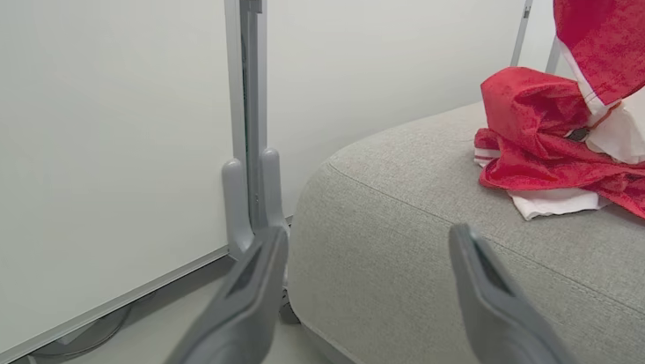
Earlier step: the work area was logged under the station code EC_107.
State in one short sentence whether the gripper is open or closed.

The gripper is open.

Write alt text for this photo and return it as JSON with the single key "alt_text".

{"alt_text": "Red and white fabric lying on a grey upholstered seat beside white partition panels, seen from a gripper camera."}

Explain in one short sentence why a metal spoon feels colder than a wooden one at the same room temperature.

Metal conducts heat away from your hand faster than wood does.

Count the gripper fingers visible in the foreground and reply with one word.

Two

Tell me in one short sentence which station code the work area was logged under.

The work area was logged under station code EC_107.

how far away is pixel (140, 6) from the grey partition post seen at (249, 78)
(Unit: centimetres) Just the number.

20

